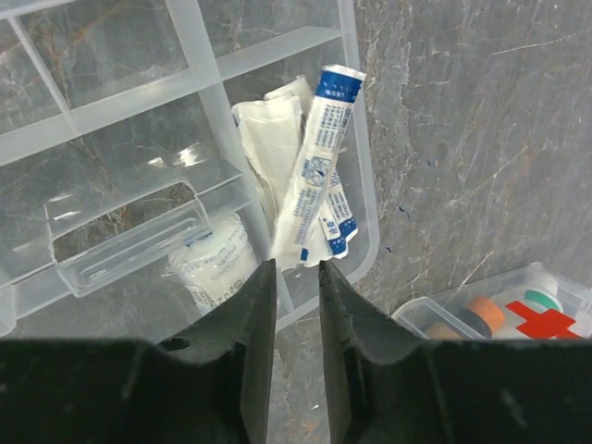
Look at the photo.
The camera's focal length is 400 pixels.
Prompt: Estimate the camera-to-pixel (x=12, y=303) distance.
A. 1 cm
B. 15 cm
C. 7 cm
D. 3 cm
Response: B

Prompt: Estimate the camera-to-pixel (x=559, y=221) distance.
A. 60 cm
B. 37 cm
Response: B

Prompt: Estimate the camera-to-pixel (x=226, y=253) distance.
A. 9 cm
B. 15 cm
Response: B

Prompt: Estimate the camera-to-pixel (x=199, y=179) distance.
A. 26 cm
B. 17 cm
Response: B

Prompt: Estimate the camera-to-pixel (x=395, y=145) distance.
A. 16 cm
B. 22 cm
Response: B

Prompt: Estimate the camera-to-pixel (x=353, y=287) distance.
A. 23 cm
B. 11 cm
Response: B

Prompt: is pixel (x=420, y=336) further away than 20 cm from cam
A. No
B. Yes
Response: A

